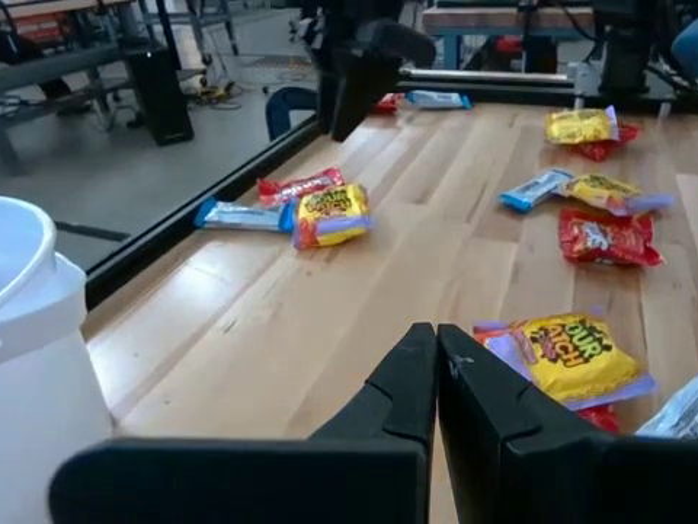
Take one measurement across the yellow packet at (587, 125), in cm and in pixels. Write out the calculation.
True size ≈ 7.6 cm
Edges: (545, 129), (616, 123)
Apparent size = sqrt((616 - 545)^2 + (129 - 123)^2) = 71 px
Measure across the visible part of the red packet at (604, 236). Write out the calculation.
True size ≈ 6.8 cm
Edges: (559, 234), (652, 240)
Apparent size = sqrt((652 - 559)^2 + (240 - 234)^2) = 93 px
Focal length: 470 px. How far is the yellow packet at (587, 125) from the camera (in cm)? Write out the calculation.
Distance from the camera = focal length * true size / apparent size = 470 * 7.6 / 71 = 50.3 cm
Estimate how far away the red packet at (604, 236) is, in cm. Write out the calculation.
Distance from the camera = focal length * true size / apparent size = 470 * 6.8 / 93 = 34.4 cm
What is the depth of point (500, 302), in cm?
31.9
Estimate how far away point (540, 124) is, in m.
0.605
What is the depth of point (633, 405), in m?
0.245
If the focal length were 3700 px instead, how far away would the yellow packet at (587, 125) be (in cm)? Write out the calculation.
Distance from the camera = focal length * true size / apparent size = 3700 * 7.6 / 71 = 396.1 cm
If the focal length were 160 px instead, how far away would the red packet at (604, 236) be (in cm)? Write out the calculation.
Distance from the camera = focal length * true size / apparent size = 160 * 6.8 / 93 = 11.7 cm
